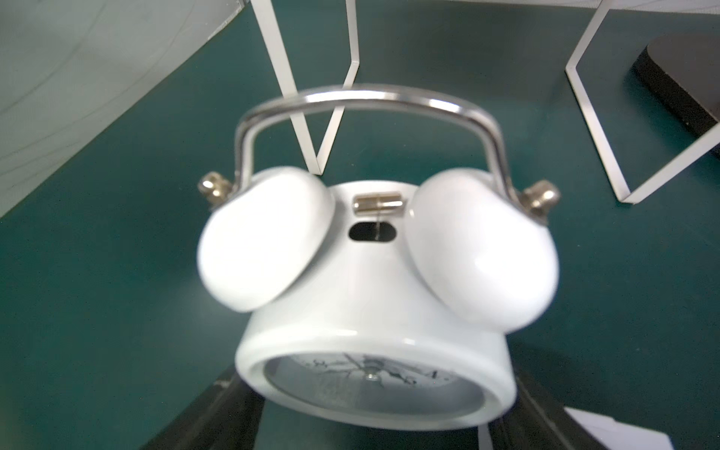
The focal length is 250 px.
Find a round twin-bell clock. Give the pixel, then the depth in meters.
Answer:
(374, 311), 0.058 meters

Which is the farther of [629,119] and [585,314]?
[629,119]

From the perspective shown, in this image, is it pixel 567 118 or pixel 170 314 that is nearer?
pixel 170 314

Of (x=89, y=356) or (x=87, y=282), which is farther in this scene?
(x=87, y=282)

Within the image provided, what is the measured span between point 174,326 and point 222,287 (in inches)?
7.33

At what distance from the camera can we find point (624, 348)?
0.17m

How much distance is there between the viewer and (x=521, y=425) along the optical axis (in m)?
0.06

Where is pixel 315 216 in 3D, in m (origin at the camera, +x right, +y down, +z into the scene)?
(-0.012, -0.001, 0.065)

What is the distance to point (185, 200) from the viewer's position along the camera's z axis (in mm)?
264

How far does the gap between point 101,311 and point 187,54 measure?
44.1cm

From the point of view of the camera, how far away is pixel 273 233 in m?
0.06

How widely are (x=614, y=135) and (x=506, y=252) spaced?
342 millimetres

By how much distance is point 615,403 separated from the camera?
15.6cm

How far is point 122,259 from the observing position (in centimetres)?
23.1

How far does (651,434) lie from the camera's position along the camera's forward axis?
0.482ft

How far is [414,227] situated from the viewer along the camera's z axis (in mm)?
68

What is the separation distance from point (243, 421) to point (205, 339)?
0.461 ft

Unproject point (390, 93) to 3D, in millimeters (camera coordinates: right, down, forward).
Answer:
(7, -32, 67)
